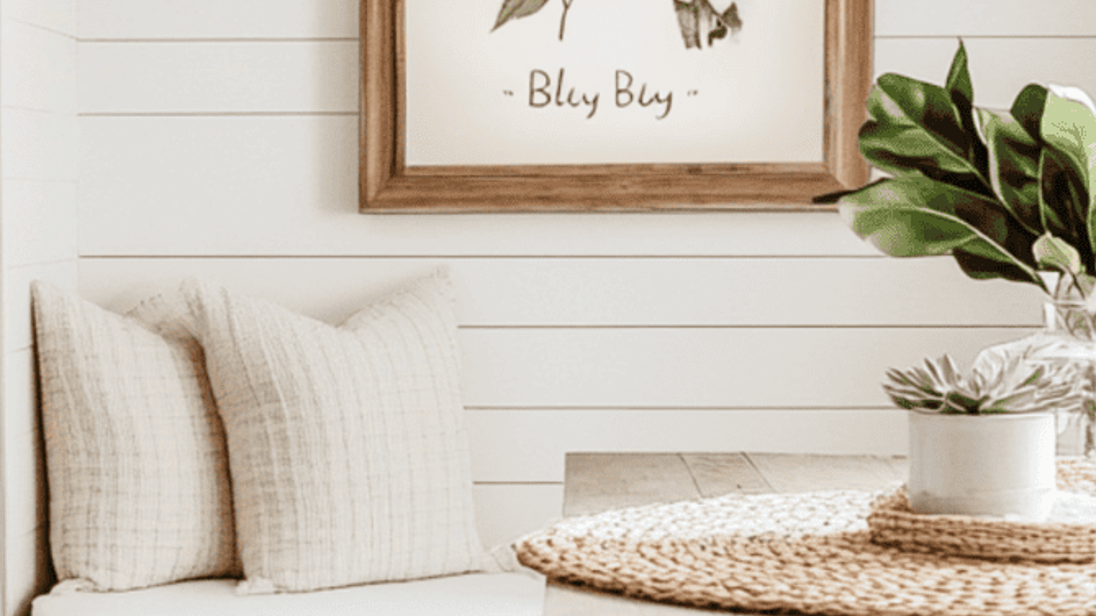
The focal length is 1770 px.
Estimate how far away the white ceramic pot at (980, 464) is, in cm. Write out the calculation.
Edges: (909, 464), (1055, 464)
Actual size ≈ 12.6 cm
Size in the image = 1055 - 909 = 146 px
Distance = focal length · actual size / size in the image = 1770 · 12.6 / 146 = 152.8 cm
